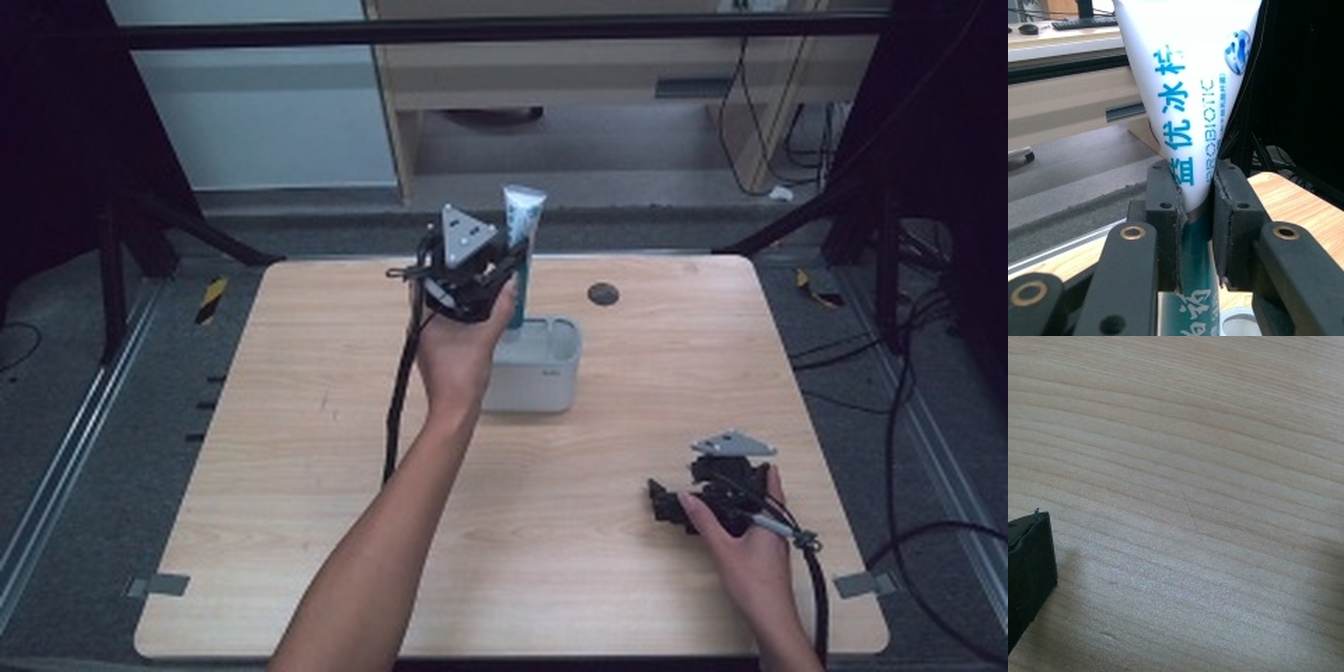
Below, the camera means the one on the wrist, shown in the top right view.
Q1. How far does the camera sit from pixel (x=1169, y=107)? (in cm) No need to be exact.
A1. I'd estimate 8 centimetres.

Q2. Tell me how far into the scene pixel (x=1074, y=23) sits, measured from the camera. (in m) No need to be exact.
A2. Roughly 1.35 metres from the viewpoint.

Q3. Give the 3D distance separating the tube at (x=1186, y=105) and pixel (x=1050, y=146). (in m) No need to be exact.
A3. About 2.03 metres.

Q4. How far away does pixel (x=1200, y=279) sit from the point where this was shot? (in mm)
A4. The depth is 96 millimetres.

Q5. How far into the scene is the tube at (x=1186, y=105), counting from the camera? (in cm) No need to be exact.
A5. Estimated at 8 centimetres.

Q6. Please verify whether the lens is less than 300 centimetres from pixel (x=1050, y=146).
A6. Yes.

